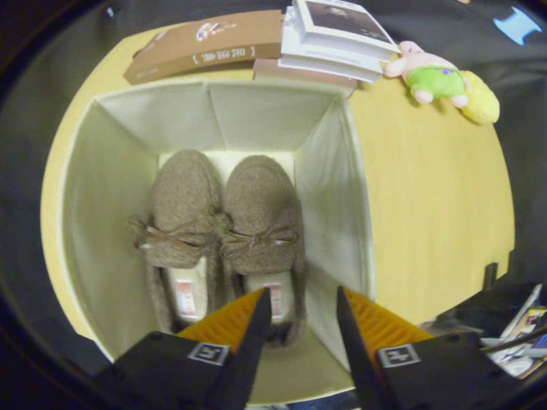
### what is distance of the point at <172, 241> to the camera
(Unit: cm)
17.1 cm, roughly.

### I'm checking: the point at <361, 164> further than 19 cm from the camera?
no

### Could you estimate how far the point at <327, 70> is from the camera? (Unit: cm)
The camera is 27.9 cm from the point at <327, 70>.

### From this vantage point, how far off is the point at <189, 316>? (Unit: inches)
The camera is 8.0 in from the point at <189, 316>.

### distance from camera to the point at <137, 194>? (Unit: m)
I'd say 0.201 m.

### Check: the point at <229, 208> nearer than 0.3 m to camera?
yes

